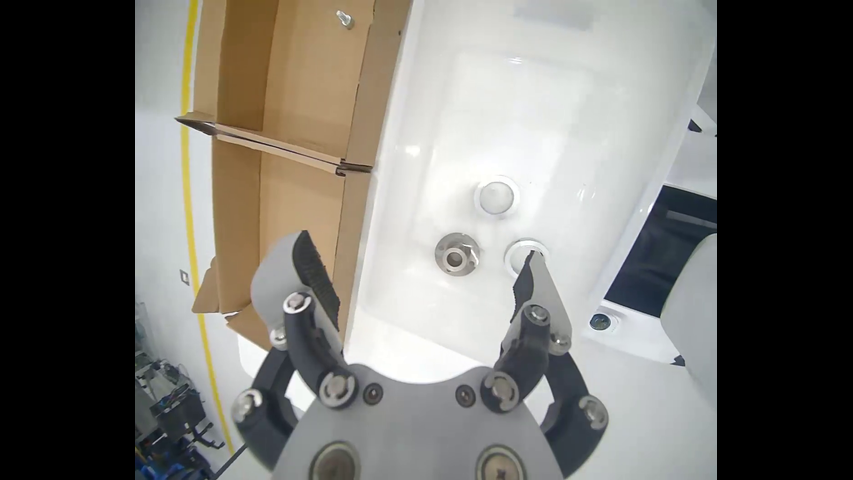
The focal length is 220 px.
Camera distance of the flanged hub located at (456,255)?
Looks like 0.265 meters.

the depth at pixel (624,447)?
I'd say 0.898 meters.

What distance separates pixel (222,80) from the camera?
Roughly 0.258 meters from the viewpoint.

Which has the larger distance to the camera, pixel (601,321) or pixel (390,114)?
It would be pixel (601,321).

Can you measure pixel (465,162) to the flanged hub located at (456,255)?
approx 0.110 meters

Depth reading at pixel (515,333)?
Its depth is about 0.079 meters.

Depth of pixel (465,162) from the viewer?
Pixel (465,162) sits about 0.252 meters away.

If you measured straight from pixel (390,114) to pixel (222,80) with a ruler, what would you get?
roughly 0.227 meters

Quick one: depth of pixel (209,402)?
Somewhere near 2.235 meters.

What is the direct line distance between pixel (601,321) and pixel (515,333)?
Approximately 0.664 meters.

